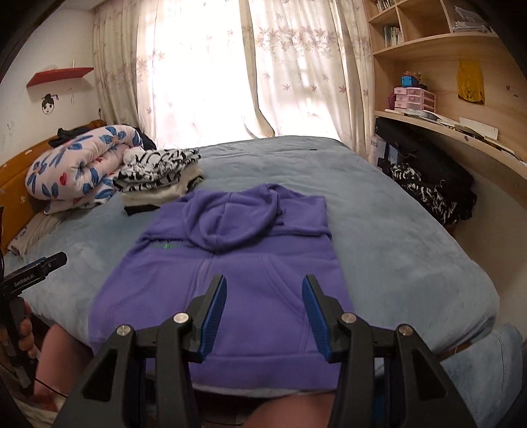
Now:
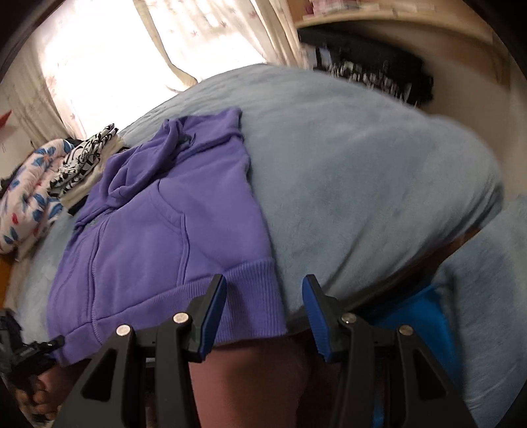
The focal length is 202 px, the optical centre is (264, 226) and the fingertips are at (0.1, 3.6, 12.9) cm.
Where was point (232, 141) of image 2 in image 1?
[324, 239]
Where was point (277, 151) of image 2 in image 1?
[359, 267]
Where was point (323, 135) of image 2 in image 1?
[392, 263]
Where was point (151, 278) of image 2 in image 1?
[275, 343]
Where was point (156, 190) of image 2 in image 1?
[270, 265]
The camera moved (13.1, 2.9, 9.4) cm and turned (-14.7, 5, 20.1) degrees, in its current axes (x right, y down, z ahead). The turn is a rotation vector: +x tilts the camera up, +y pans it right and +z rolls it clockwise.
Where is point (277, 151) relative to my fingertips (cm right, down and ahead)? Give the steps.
Same point in image 1: (359, 267)
Lens distortion: too large to triangulate
Estimated depth ≈ 26.3 cm
Right of the camera ≈ 1.7 cm
Down from the camera ≈ -10.2 cm
From the fingertips = (right, down, depth) - fingertips = (1.7, -10.2, 26.3) - (0.1, 3.6, 12.9) = (1.6, -13.8, 13.4) cm
Between the fingers? no
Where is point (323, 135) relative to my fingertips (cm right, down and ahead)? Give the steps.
Same point in image 1: (392, 263)
Lens distortion: too large to triangulate
Estimated depth ≈ 25.4 cm
Right of the camera ≈ 8.2 cm
Down from the camera ≈ -12.7 cm
From the fingertips = (right, down, depth) - fingertips = (8.2, -12.7, 25.4) - (0.1, 3.6, 12.9) = (8.1, -16.3, 12.5) cm
Between the fingers? no
